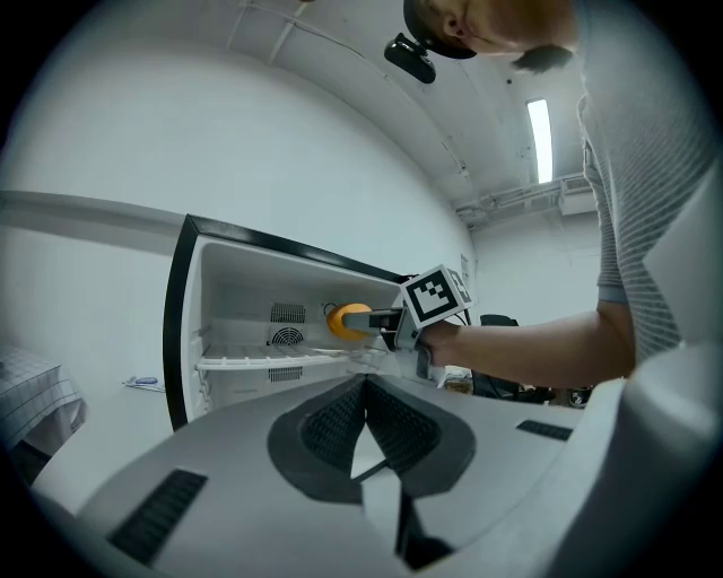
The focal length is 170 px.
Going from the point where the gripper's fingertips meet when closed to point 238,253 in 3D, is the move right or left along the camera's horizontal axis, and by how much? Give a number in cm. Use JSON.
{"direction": "left", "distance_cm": 16.8}

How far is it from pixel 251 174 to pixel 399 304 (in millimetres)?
885

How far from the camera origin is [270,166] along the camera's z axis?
27.49 inches

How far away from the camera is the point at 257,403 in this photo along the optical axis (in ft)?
0.217

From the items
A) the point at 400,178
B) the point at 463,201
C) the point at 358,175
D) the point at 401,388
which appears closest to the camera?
the point at 401,388

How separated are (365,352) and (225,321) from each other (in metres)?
0.316

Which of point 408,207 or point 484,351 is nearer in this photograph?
point 484,351

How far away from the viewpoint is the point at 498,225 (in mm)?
2470

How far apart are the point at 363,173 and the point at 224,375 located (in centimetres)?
136.2

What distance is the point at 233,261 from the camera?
0.209 metres

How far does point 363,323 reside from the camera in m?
0.263

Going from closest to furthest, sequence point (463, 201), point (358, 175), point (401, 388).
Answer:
point (401, 388), point (358, 175), point (463, 201)

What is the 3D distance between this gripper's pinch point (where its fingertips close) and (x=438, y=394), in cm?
4.6

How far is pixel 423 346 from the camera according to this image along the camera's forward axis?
0.753ft

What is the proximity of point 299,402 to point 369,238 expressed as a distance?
1087 millimetres

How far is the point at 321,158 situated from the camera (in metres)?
0.896

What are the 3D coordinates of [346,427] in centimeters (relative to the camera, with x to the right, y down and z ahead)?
(-0.9, 7.9, 8.0)

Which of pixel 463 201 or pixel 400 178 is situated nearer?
pixel 400 178

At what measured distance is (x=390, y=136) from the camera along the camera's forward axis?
1.403 metres

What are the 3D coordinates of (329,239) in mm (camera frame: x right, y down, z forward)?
(-181, -260, 892)

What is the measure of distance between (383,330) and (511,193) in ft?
10.039

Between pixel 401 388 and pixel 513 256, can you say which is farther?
pixel 513 256

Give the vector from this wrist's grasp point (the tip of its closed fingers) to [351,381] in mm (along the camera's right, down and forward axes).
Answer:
(-15, 3, -14)

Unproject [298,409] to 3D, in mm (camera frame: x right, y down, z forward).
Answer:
(-29, 55, 65)

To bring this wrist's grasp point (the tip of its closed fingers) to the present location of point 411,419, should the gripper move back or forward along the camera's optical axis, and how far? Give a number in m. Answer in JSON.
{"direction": "back", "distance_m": 0.045}

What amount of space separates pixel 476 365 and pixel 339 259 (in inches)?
10.16

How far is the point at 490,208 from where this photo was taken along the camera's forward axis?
7.104 feet
